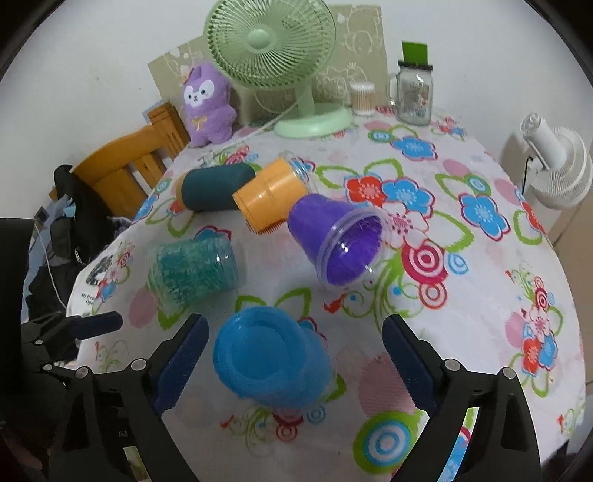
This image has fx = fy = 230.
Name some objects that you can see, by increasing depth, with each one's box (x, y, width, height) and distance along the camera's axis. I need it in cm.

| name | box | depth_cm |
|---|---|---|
| blue cup | [213, 307, 119, 103] | 11.0 |
| purple cup | [288, 194, 102, 94] | 20.9 |
| orange cup | [233, 158, 77, 74] | 23.6 |
| glass jar | [387, 61, 46, 65] | 33.6 |
| toothpick container | [350, 81, 26, 35] | 39.1 |
| purple plush toy | [183, 62, 53, 85] | 43.1 |
| wooden chair | [73, 102, 116, 117] | 59.2 |

